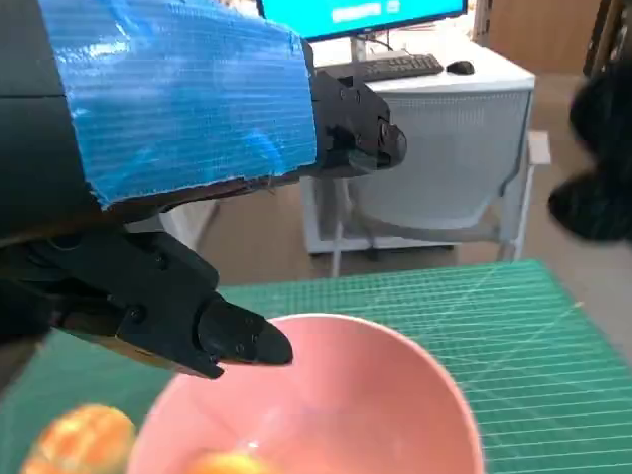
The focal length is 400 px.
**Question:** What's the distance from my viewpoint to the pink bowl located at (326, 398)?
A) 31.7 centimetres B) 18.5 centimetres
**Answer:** A

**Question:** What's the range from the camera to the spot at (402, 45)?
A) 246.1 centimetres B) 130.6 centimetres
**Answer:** B

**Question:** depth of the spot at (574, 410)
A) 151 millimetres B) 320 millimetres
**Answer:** B

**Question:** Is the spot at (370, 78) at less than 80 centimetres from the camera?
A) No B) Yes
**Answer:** A

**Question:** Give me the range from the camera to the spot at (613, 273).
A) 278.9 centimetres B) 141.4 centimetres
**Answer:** B

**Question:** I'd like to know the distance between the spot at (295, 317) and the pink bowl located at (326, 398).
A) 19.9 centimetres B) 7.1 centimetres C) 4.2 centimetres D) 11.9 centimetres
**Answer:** B

